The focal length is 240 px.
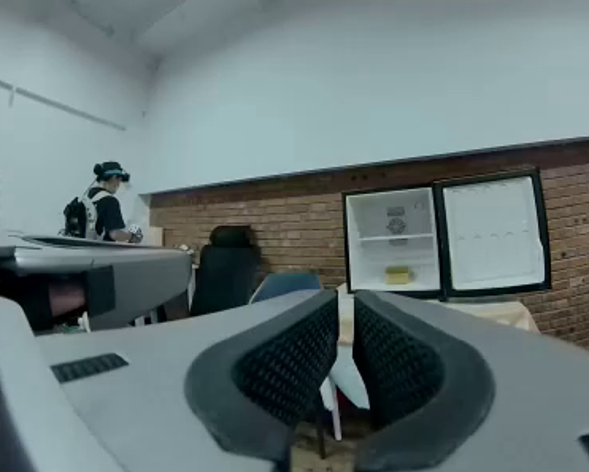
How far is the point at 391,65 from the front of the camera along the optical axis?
1.14 meters

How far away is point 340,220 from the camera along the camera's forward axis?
154.4 centimetres

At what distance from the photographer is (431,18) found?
37.76 inches

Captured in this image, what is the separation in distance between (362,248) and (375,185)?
0.45m

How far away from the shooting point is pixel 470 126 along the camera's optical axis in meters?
0.97

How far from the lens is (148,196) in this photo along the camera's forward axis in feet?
8.61

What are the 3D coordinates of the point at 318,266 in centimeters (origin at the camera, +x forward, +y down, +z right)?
(164.9, 20.6, 15.6)

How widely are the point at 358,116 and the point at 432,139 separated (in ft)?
1.55

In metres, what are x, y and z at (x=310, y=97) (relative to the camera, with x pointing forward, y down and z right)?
(1.436, -0.918, 0.079)

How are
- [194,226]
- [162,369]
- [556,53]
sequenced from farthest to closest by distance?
[194,226], [556,53], [162,369]

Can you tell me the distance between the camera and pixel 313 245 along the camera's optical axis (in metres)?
1.66

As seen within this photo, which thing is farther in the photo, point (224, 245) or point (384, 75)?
point (224, 245)

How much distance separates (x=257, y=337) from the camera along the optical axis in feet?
0.25

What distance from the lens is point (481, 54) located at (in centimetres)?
85.4

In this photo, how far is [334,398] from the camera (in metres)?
1.00

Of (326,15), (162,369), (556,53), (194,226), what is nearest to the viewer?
(162,369)

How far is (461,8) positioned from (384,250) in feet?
5.41

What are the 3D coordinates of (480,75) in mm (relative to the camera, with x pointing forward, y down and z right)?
(888, -872, 1034)

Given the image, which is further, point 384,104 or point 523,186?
point 384,104

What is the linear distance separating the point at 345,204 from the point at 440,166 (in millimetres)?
669

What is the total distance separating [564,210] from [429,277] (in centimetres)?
91.0

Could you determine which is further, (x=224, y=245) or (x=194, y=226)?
(x=194, y=226)

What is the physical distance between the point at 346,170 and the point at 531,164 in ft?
3.77
